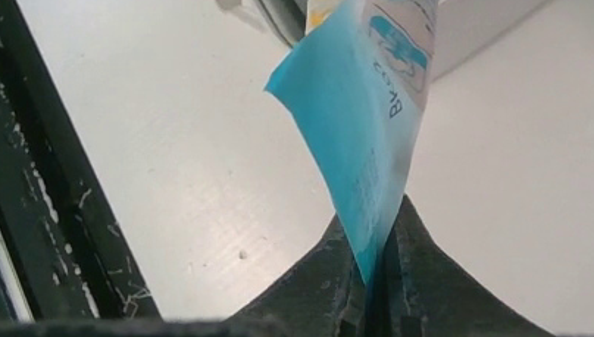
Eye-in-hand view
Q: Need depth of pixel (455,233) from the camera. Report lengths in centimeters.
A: 36.4 cm
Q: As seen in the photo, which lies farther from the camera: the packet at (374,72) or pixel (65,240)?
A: Pixel (65,240)
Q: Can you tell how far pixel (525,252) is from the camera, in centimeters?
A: 34.5 cm
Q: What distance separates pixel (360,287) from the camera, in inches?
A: 3.6 in
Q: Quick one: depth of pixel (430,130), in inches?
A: 15.0 in
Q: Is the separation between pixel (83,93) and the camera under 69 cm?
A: Yes
